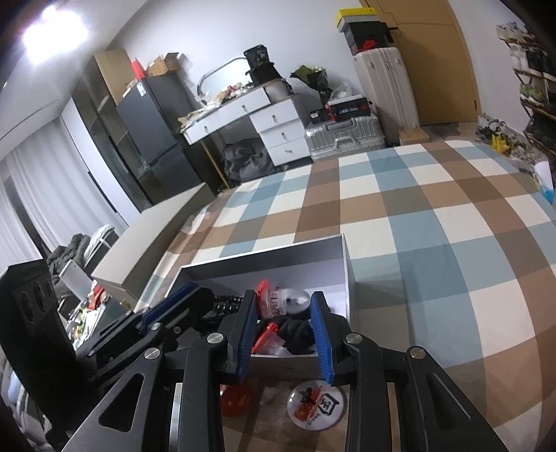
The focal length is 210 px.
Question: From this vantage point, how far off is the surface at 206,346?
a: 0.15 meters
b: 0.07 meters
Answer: b

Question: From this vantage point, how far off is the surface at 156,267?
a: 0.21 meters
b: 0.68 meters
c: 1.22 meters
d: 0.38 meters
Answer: d

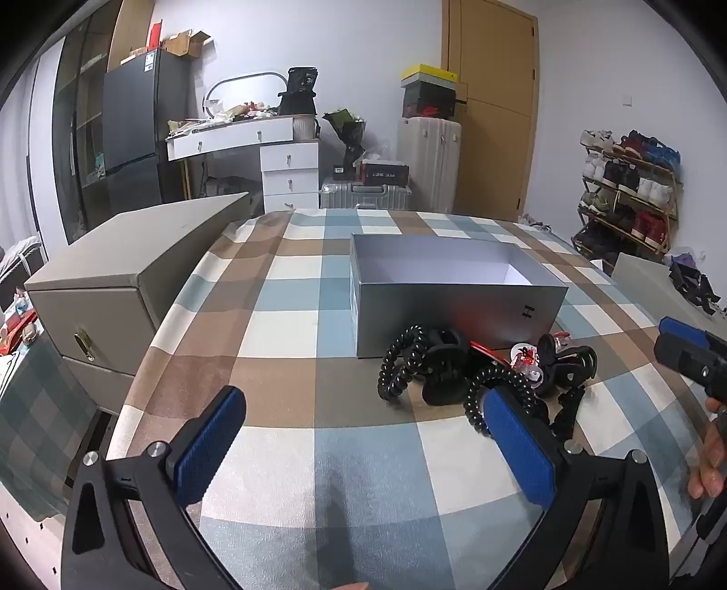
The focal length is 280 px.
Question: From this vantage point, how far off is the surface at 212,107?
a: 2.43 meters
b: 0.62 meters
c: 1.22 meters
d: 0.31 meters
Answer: c

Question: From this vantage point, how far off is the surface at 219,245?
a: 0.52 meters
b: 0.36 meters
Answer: b

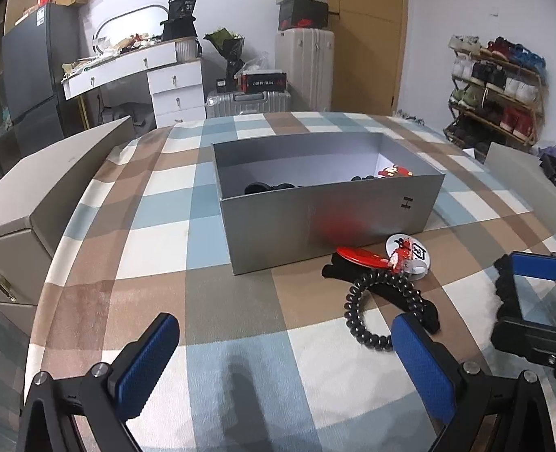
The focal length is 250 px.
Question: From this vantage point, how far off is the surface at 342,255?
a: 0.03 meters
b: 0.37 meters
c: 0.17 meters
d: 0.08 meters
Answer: c

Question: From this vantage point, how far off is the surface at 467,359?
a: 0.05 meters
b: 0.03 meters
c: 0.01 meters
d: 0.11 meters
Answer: d

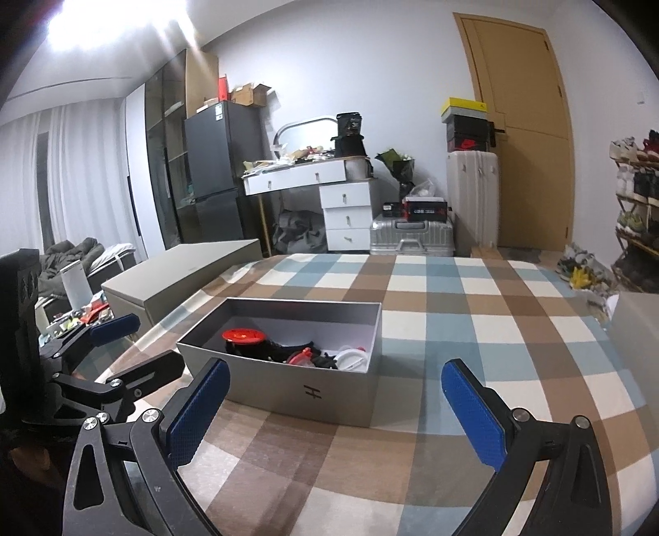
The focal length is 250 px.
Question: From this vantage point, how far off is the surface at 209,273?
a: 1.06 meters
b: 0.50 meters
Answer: b

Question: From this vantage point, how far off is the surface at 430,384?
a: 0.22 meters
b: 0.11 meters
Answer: a

